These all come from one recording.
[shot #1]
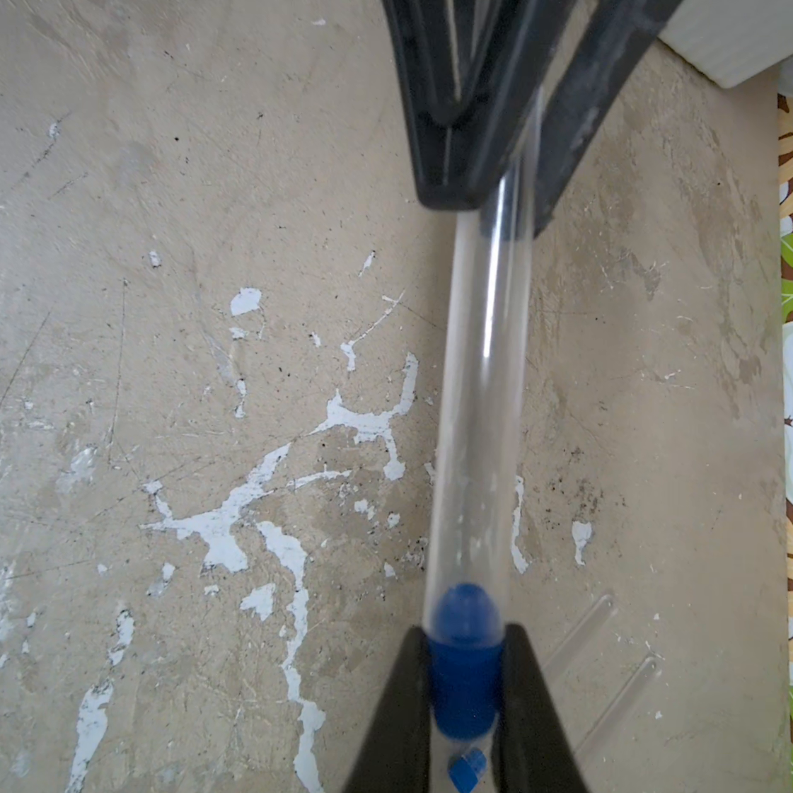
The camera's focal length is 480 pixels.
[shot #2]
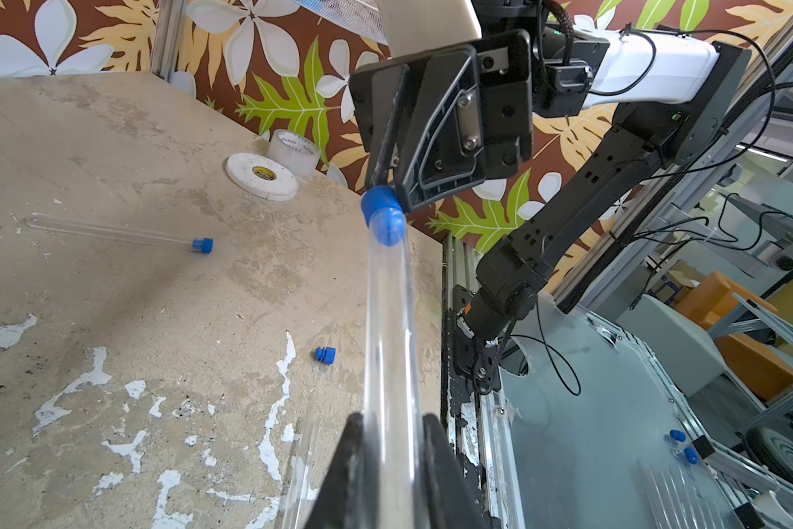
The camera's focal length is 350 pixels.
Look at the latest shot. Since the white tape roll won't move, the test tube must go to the right in the image to meet it.
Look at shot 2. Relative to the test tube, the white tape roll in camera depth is farther.
